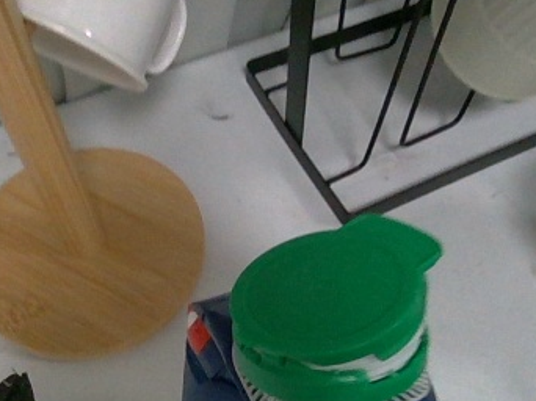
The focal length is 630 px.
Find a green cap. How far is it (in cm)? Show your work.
Position in the image: (334, 298)
Endpoints: (232, 312), (423, 312)
Size in the image = 423 - 232 = 191 px
Actual size ≈ 2.8 cm
Depth = focal length · actual size / size in the image = 630 · 2.8 / 191 = 9.2 cm
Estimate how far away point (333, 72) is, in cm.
39.9
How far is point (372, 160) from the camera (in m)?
0.361
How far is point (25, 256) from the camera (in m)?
0.322
